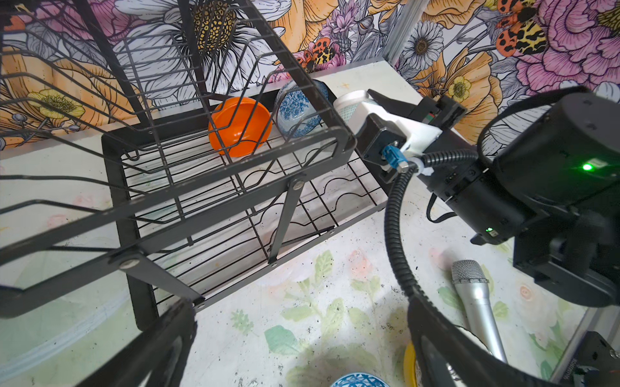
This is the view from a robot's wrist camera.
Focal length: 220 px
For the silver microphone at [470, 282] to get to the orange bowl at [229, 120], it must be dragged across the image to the left.
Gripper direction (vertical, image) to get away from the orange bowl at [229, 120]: down.
